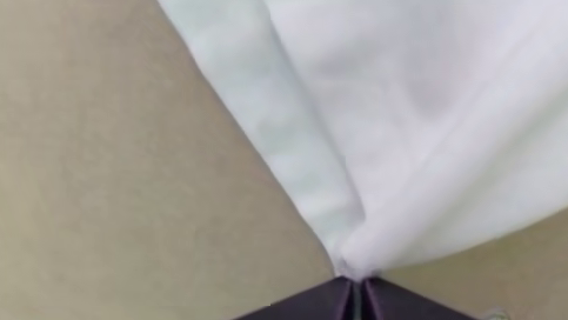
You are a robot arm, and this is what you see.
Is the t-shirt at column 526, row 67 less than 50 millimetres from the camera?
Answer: nope
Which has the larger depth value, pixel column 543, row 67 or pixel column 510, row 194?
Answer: pixel column 510, row 194
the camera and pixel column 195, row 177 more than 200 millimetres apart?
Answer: nope
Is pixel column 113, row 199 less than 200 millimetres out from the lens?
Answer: yep
